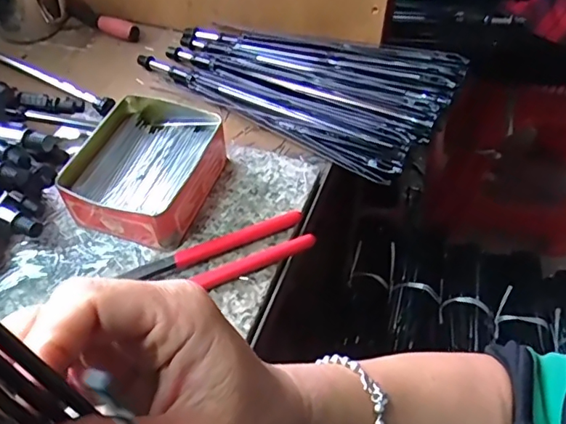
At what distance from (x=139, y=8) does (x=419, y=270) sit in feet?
2.338

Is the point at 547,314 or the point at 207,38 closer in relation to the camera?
the point at 207,38

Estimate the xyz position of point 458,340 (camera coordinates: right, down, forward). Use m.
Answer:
(0.333, 0.244, 0.997)

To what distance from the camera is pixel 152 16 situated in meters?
0.643

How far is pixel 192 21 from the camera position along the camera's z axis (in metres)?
0.635

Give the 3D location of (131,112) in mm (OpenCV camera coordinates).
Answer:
(-137, -90, 476)

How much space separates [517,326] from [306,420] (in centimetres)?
93.6

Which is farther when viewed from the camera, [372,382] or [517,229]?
[517,229]

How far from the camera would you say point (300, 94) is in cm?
51.6

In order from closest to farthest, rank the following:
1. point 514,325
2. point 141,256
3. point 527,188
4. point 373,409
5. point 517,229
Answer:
1. point 373,409
2. point 141,256
3. point 514,325
4. point 527,188
5. point 517,229

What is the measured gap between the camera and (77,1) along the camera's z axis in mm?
652

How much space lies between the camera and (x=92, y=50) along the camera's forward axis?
2.069 feet

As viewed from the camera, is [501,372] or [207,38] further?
[207,38]

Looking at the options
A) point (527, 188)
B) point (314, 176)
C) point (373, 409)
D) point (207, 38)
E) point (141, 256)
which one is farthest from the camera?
point (527, 188)

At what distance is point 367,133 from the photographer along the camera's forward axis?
468 millimetres

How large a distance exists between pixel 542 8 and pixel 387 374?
28.36 inches

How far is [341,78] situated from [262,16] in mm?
145

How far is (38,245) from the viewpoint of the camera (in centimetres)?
42.5

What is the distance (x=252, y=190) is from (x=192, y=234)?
6.6cm

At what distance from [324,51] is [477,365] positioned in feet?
1.168

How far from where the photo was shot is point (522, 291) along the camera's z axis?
1.054m

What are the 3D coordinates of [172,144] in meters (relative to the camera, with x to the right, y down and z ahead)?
(-0.096, -0.059, 0.456)

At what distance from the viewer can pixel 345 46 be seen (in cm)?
54.7
